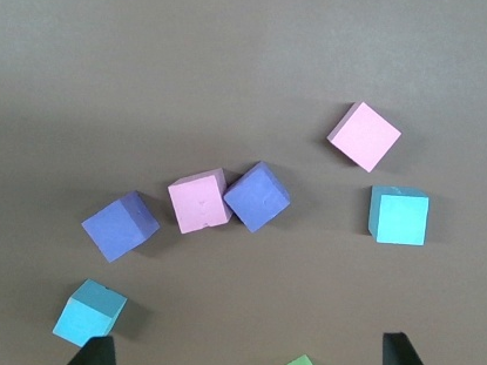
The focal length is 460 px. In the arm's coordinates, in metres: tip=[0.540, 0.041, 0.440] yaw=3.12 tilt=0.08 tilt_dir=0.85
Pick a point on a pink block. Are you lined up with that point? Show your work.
Pink block: pixel (363, 134)
Spot straight below the gripper: (285, 161)
Gap right in the picture: about 0.093 m
Gap up in the picture: about 0.040 m
Picture right, in the arm's axes = (cos(yaw), sin(yaw)) = (cos(3.12), sin(3.12)) = (-1.000, 0.022)
Picture up, in the arm's axes = (-sin(yaw), cos(yaw)) = (-0.022, -1.000)
Move = gap right * picture right + gap up * picture up = 0.093 * (-1.000, 0.022) + 0.040 * (-0.022, -1.000) = (-0.094, -0.038) m
Target = tip + move = (0.540, 0.041) + (-0.094, -0.038) = (0.446, 0.003) m
Distance to move = sqrt((-0.094)^2 + (-0.038)^2) = 0.101 m
Lined up (within 0.02 m)? 0.101 >= 0.02, so no
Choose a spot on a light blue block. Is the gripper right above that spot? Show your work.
Light blue block: pixel (399, 208)
Spot straight below the gripper: (285, 161)
Gap right in the picture: about 0.139 m
Gap up in the picture: about -0.051 m
Picture right, in the arm's axes = (cos(yaw), sin(yaw)) = (cos(3.12), sin(3.12)) = (-1.000, 0.022)
Picture up, in the arm's axes = (-sin(yaw), cos(yaw)) = (-0.022, -1.000)
Move = gap right * picture right + gap up * picture up = 0.139 * (-1.000, 0.022) + (-0.051) * (-0.022, -1.000) = (-0.138, 0.054) m
Target = tip + move = (0.540, 0.041) + (-0.138, 0.054) = (0.402, 0.095) m
Distance to move = sqrt((-0.138)^2 + 0.054^2) = 0.148 m
Lined up (within 0.02 m)? 0.148 >= 0.02, so no
